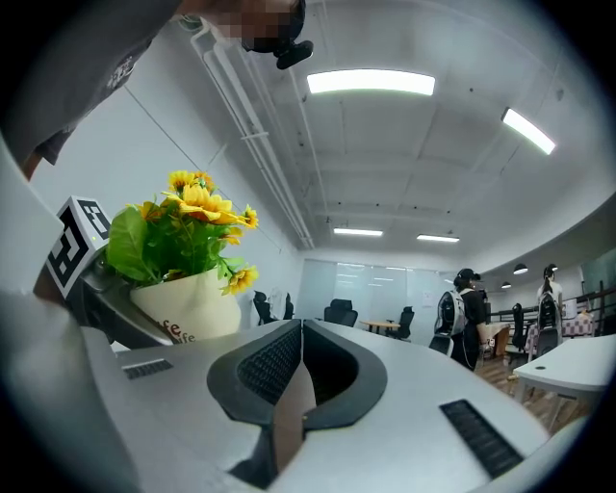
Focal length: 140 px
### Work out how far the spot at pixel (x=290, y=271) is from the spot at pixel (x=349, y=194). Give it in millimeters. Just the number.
2521

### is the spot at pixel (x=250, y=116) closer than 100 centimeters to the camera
No

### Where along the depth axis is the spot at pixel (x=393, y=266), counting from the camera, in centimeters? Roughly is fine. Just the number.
388

